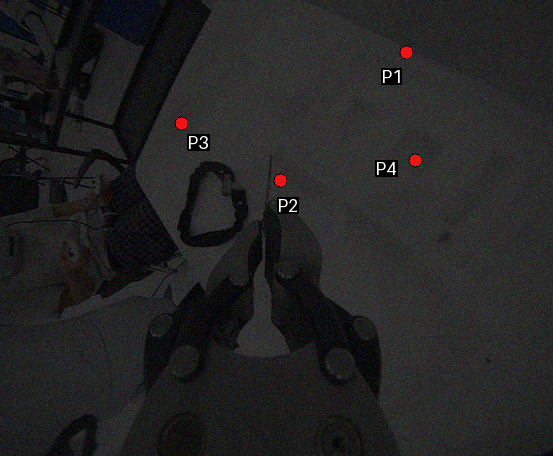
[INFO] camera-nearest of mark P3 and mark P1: mark P1
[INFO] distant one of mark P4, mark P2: mark P2
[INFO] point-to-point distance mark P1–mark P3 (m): 0.512
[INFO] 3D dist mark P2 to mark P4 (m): 0.221
